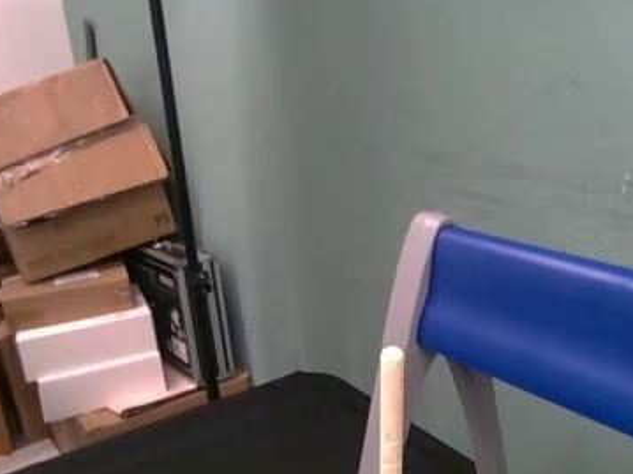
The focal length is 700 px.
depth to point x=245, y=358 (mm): 1741
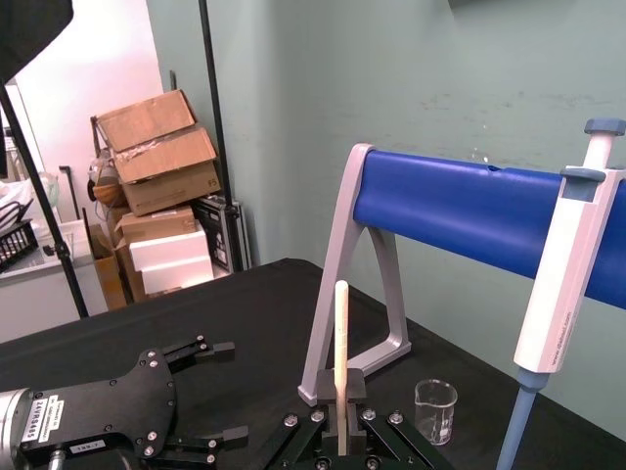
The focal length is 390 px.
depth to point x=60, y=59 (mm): 2055
